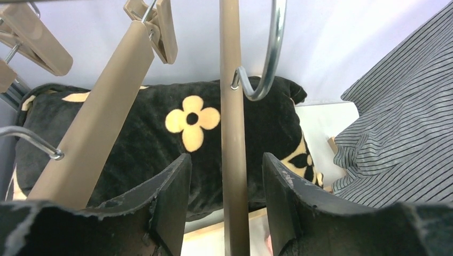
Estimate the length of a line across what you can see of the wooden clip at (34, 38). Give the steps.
Real size ~ 2.6 cm
Opposite edges: (18, 52), (47, 28)
Apparent size = sqrt((47 - 18)**2 + (52 - 28)**2) = 38 px
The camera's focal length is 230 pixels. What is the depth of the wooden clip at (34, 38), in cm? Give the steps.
Depth = focal length * real size / apparent size = 230 * 2.6 / 38 = 15.7 cm
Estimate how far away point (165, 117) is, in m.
0.422
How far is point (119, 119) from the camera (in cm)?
13.2
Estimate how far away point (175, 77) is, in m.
0.551
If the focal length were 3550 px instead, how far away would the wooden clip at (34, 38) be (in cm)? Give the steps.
Depth = focal length * real size / apparent size = 3550 * 2.6 / 38 = 242.9 cm
